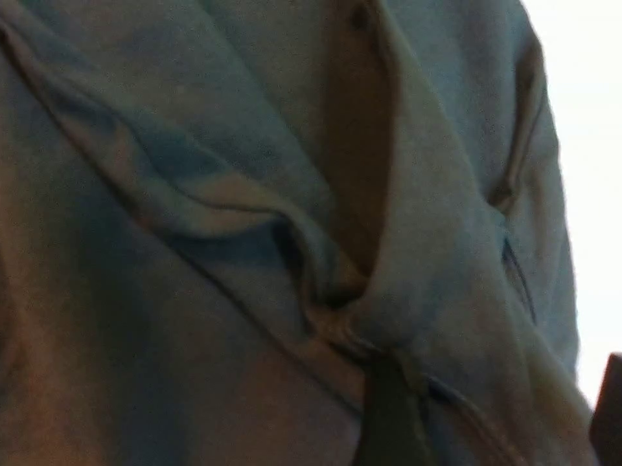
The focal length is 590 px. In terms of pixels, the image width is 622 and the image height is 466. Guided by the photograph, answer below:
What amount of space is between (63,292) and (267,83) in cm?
7.1

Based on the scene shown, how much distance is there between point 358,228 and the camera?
0.473 ft

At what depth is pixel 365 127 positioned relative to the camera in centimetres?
14.8

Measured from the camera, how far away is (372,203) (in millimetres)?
145

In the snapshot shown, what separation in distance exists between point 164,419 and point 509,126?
4.46 inches

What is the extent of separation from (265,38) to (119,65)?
0.04m

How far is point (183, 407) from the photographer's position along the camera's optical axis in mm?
137

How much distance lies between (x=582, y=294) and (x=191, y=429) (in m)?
0.12

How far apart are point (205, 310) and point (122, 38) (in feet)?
0.23

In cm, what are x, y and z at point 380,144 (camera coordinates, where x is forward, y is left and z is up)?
(14.7, -1.7, 2.2)

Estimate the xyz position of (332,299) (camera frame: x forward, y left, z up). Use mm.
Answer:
(138, -5, -16)

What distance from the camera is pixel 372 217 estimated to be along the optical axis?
0.14 meters

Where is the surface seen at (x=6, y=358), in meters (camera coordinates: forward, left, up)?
(0.133, 0.070, -0.029)

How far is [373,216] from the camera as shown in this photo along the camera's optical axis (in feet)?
0.47

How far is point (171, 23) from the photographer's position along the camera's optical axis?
0.14 meters

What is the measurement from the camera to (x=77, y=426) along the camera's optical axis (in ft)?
0.43

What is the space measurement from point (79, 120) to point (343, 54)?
0.220ft

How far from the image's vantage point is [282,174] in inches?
5.69
